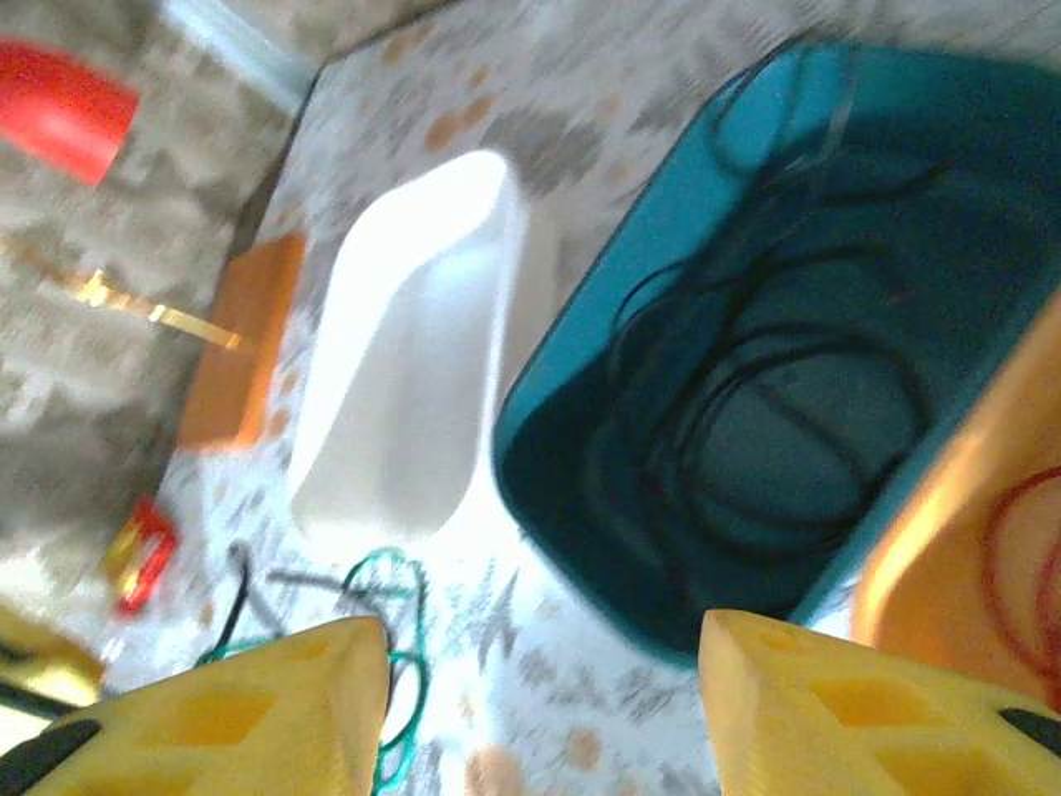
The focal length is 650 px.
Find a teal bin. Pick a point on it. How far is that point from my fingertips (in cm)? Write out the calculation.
Where the fingertips would meet: at (543, 644), depth ≈ 9.3 cm
Teal bin: at (708, 451), depth ≈ 30.6 cm
Ahead = object depth − fingertip depth = 30.6 − 9.3 = 21.3 cm
Right of the fingertips ≈ 8.1 cm
Down from the fingertips ≈ -1.0 cm
Distance = √(ahead² + right² + down²) = √(21.3² + 8.1² + (-1.0)²) = 22.8 cm
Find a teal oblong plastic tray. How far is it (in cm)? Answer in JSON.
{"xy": [978, 115], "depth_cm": 24.2}
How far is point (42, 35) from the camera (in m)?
0.624
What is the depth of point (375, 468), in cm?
43.9
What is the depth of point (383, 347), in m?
0.465
